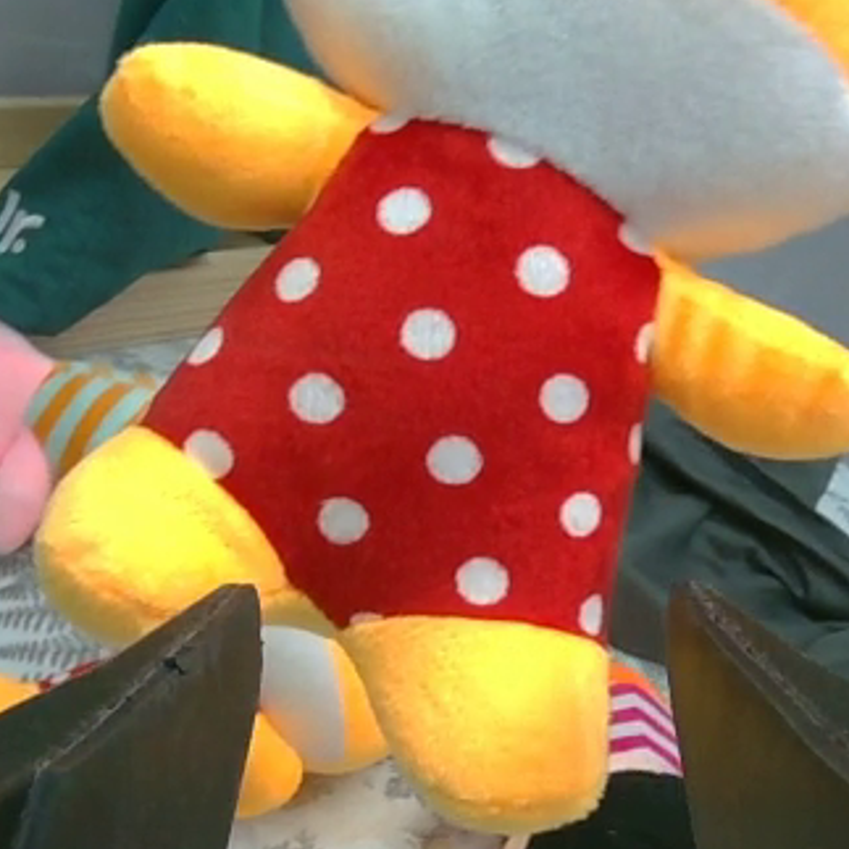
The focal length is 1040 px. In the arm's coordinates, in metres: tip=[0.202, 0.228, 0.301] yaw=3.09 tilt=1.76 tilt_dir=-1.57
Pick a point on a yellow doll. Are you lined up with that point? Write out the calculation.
Yellow doll: pixel (619, 69)
Where the gripper would land if lowered straight down: (449, 642)
Error right in the image ≈ 0.007 m
Error up in the image ≈ 0.049 m
Image right, in the arm's axes = (cos(yaw), sin(yaw)) = (cos(3.09), sin(3.09)) = (-0.999, 0.052)
Image up, in the arm's axes = (-sin(yaw), cos(yaw)) = (-0.052, -0.999)
Move = error right × image right + error up × image up = 0.007 × (-0.999, 0.052) + 0.049 × (-0.052, -0.999) = (-0.010, -0.049) m
Target = tip + move = (0.202, 0.228) + (-0.010, -0.049) = (0.192, 0.179) m
Distance to move = √((-0.010)² + (-0.049)²) = 0.050 m
Lined up (within 0.02 m)? 0.050 ≥ 0.02, so no
